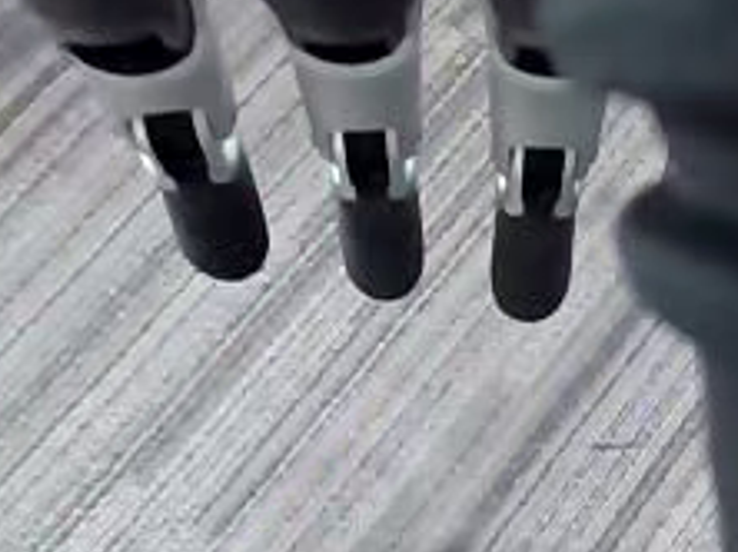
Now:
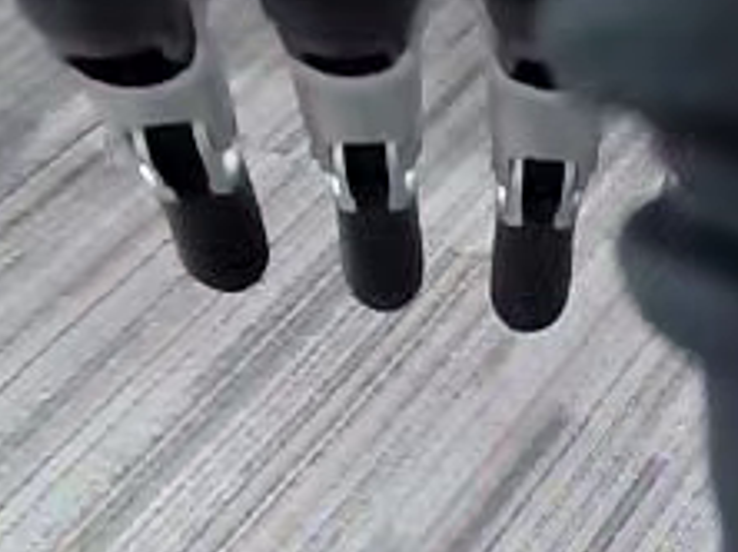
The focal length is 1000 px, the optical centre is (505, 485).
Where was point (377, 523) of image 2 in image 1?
[488, 372]
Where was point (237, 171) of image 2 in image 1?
on the gripper
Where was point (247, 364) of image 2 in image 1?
hidden
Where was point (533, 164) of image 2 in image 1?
on the gripper
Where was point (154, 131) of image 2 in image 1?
on the gripper
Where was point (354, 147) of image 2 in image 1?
on the gripper
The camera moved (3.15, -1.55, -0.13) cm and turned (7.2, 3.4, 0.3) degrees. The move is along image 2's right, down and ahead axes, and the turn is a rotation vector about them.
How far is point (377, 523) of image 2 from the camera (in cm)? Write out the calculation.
In image 1: (488, 372)
Lens distortion: small
With the camera's turn undone = (488, 372) rotated by (-7.2, -3.4, -0.3) degrees = (428, 498)
Shift in x = 428 - 377 = 51 px
Pixels from centre = 428 - 505 = -77 px
Depth = (focal length · move right - pixels from centre · move ahead) / shift = (1000 · 3.15 - (-77) · (-0.13)) / 51 = (3150 - 10.01) / 51 = 3139.99 / 51 = 61.6 cm
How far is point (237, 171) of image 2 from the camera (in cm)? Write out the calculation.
In image 1: it moves with the camera, so can't triangulate
Depth by eye ≈ 15.8 cm
